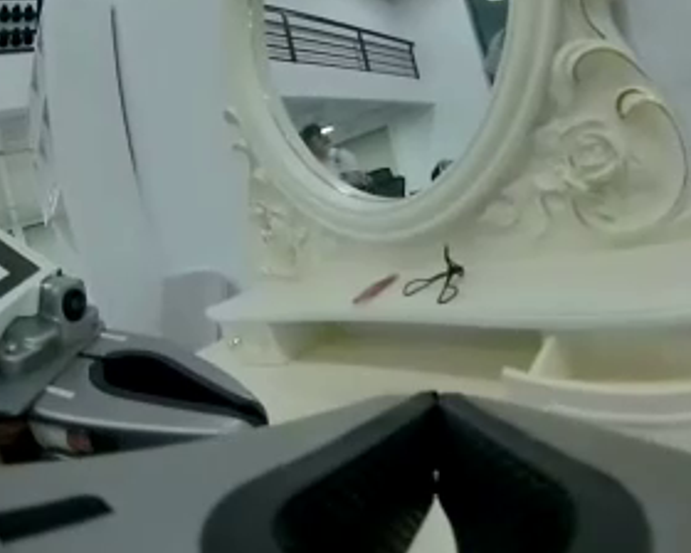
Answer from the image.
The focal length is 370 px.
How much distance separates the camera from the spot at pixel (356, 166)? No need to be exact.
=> 53 cm
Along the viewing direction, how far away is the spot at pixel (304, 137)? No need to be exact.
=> 58 cm
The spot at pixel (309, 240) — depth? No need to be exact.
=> 60 cm
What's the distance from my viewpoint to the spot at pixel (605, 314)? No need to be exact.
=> 22 cm
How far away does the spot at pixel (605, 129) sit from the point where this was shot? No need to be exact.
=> 26 cm
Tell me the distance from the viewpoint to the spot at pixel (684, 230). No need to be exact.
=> 24 cm
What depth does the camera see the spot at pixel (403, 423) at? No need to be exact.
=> 10 cm
